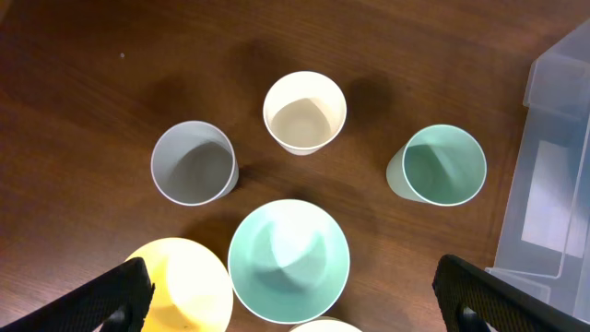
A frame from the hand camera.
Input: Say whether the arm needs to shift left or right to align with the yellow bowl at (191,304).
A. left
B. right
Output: A
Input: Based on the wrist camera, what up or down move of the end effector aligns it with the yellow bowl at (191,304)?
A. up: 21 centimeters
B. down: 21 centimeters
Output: B
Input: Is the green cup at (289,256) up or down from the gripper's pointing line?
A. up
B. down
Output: B
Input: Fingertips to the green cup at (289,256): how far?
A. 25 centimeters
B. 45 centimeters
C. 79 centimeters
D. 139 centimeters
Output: A
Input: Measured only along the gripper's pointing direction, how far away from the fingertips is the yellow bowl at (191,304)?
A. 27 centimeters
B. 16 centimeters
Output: B
